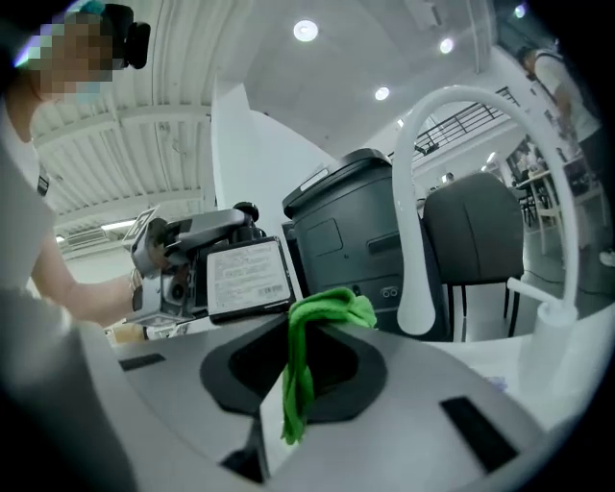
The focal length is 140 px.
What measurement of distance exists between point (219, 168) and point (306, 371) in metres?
0.743

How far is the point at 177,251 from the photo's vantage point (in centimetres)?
13.5

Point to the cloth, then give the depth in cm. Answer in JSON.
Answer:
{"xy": [298, 354], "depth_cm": 9.1}

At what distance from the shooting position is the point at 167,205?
91.84 inches

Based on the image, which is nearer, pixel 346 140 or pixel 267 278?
pixel 267 278

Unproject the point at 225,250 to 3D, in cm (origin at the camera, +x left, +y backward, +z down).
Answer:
(6.0, -10.9, 0.4)

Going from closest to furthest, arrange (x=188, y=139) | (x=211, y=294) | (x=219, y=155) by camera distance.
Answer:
(x=211, y=294), (x=219, y=155), (x=188, y=139)

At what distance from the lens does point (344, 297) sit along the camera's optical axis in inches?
3.78

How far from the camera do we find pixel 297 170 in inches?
83.02

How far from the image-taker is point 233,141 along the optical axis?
2.064 ft

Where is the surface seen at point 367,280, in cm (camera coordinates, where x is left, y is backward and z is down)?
(-23.4, -47.2, 12.1)

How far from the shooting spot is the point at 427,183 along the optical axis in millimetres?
3550

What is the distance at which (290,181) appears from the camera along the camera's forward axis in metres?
1.982

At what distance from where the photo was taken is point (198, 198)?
2332mm

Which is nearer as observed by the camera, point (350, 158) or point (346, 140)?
point (350, 158)

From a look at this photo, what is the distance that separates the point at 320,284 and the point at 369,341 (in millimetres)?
570

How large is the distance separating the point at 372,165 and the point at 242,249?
51.3cm

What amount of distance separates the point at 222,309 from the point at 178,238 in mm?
104
